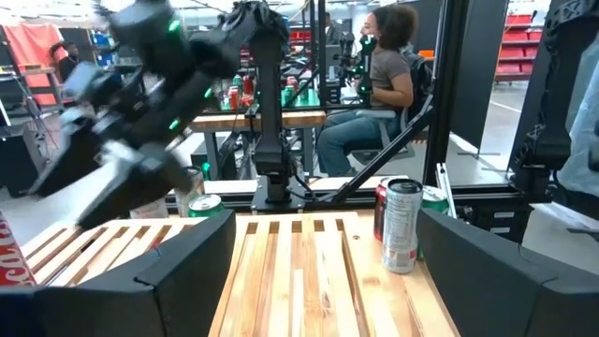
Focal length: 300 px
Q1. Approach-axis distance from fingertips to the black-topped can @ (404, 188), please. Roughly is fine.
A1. 0.36 m

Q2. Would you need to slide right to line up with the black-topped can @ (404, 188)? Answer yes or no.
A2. yes

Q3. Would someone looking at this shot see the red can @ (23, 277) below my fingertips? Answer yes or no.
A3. yes

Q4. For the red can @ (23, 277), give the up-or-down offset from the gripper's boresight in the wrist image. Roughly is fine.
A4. 0.12 m down

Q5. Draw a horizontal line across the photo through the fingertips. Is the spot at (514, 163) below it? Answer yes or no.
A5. no

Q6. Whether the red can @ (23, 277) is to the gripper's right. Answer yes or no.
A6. no

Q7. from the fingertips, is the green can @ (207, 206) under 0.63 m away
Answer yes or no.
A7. yes

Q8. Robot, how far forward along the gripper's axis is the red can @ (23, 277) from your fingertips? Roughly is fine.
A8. 0.11 m

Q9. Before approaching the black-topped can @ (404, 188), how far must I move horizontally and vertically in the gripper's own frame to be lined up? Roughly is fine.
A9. 0.16 m right / 0.14 m down

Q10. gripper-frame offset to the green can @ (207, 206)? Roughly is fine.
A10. 0.17 m left / 0.18 m down / 0.37 m forward

